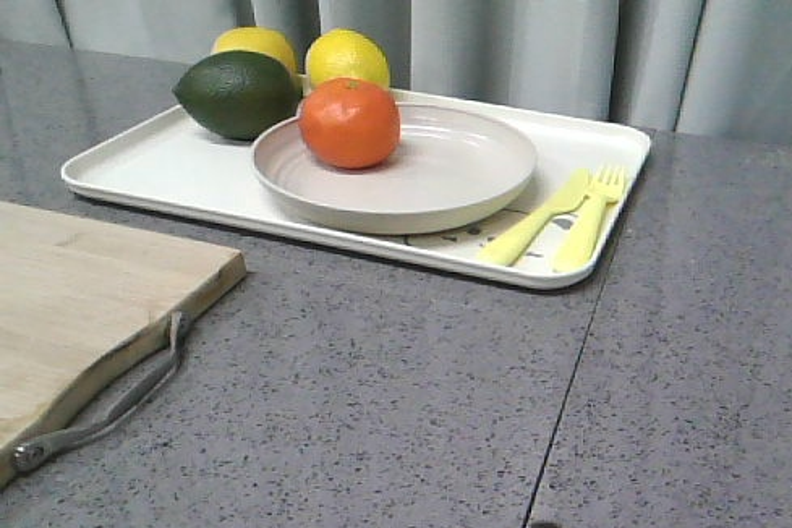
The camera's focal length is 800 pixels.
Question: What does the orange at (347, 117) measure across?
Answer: 7.0 cm

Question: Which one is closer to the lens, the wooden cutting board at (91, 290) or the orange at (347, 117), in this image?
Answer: the wooden cutting board

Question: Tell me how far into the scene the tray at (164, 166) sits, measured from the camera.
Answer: 59.0 cm

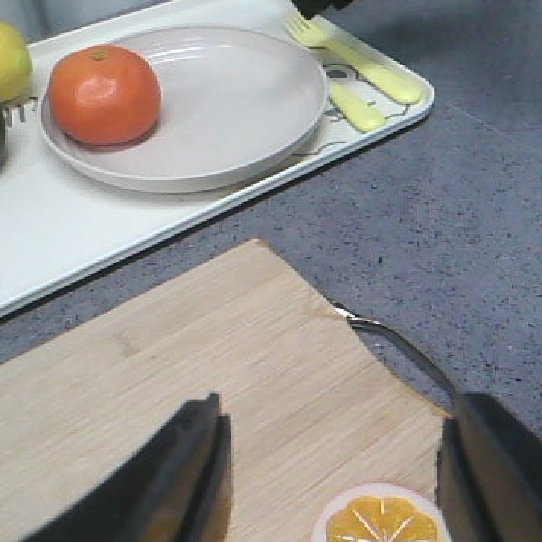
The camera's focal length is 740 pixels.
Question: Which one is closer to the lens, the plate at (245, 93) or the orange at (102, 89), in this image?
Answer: the orange

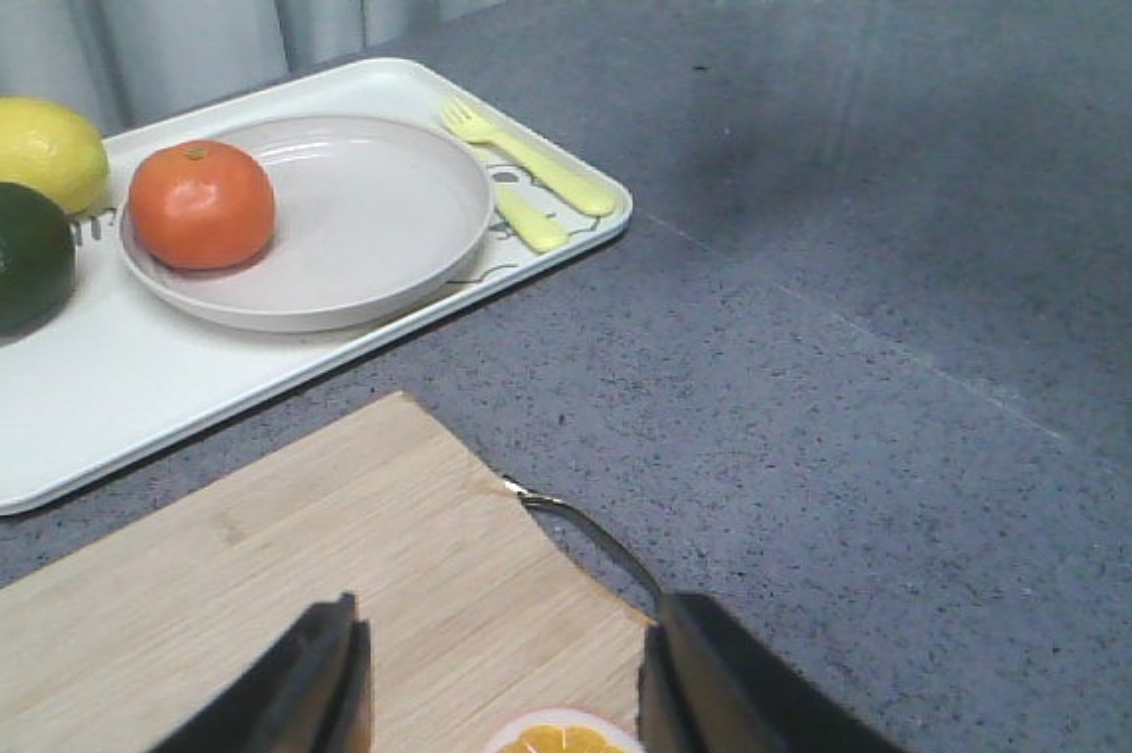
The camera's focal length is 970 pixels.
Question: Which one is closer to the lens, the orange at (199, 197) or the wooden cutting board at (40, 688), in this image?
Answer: the wooden cutting board

